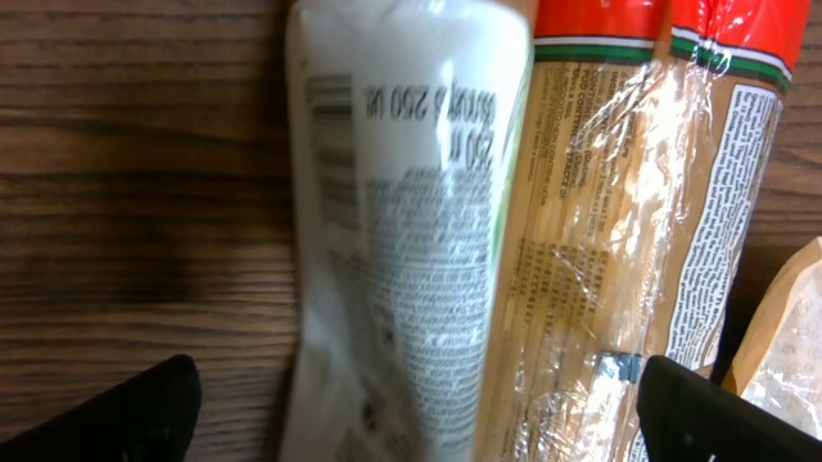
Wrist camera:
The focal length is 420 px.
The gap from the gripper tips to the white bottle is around 6.6 cm.
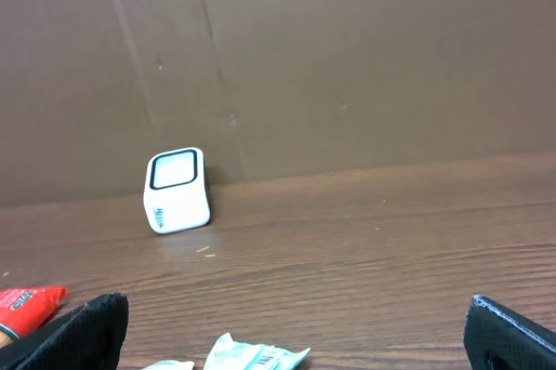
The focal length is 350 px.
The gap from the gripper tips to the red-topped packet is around 40.4 cm.
